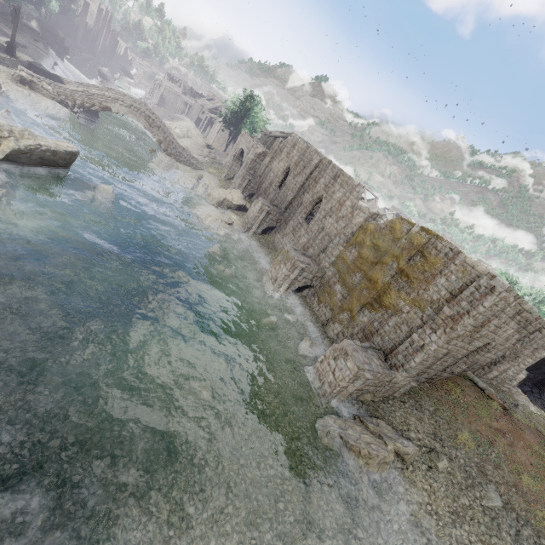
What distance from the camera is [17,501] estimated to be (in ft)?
21.3

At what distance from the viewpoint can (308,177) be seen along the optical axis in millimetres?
27625

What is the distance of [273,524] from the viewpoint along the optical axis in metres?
8.97

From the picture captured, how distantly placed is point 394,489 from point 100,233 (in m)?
21.1

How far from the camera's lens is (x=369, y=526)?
10.3m

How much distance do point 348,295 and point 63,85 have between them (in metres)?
35.2

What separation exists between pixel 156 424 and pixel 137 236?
1396cm

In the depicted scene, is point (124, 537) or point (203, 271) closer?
point (124, 537)

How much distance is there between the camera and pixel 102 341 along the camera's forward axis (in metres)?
11.5

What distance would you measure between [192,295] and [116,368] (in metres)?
7.11

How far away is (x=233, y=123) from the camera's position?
55.7 meters

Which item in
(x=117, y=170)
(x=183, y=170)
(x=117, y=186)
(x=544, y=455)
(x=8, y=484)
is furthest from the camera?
(x=183, y=170)

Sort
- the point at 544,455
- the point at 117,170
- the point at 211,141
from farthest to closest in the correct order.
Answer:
the point at 211,141 > the point at 117,170 > the point at 544,455

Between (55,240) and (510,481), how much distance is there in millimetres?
26966

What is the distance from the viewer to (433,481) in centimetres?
1282

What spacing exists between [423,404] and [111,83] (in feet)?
261

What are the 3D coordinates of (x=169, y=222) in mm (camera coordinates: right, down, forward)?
(-9047, -4356, 23828)

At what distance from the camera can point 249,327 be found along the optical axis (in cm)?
1738

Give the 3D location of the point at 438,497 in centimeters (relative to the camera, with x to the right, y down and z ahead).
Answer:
(746, 1014, 1227)

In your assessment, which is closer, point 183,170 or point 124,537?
point 124,537

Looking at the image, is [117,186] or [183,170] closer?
[117,186]

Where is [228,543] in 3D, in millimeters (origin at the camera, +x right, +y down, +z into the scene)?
(-1289, 7970, 8008)

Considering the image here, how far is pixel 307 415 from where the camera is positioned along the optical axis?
13.4 m
